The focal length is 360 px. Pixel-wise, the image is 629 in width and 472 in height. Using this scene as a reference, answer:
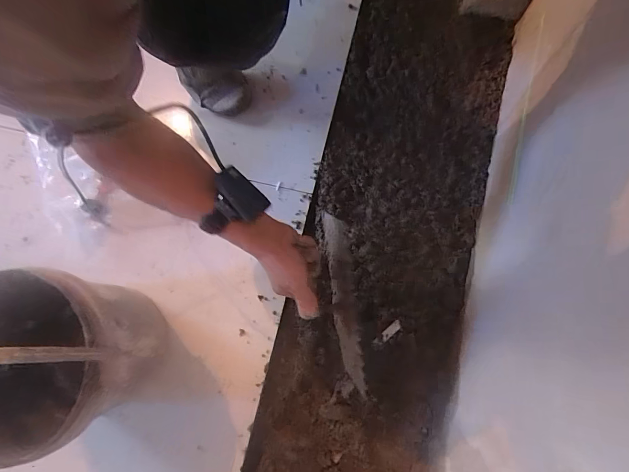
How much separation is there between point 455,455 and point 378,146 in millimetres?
487

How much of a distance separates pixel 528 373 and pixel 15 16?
1.547 feet

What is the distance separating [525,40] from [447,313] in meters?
0.470

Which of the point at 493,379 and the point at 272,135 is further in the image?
the point at 272,135

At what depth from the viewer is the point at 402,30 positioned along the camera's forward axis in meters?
0.678

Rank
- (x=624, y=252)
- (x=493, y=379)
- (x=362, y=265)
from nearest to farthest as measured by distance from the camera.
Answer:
(x=624, y=252)
(x=493, y=379)
(x=362, y=265)

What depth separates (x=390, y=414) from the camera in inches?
24.04

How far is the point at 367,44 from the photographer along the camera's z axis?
68.3 centimetres

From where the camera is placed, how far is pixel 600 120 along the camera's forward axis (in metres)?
0.334

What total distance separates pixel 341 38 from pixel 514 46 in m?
0.309

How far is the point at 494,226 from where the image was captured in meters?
0.525

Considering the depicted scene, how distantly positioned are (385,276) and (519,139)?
28.4cm

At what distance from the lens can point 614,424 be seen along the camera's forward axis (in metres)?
0.236

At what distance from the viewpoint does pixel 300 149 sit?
0.661 metres

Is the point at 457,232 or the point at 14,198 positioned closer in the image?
the point at 457,232

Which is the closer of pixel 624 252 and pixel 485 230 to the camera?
pixel 624 252

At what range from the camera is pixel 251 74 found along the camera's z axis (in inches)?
26.97

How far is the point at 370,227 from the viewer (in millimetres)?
622

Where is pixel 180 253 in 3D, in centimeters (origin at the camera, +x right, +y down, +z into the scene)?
(-24.6, 3.2, 65.9)

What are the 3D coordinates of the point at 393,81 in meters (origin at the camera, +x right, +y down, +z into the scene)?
(0.146, -0.285, 0.665)

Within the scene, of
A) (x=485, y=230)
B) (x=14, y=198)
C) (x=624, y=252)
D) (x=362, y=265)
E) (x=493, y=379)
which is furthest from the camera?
(x=14, y=198)

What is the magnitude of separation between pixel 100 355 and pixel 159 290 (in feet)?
0.703

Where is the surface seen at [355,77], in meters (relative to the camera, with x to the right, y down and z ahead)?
(0.077, -0.297, 0.674)
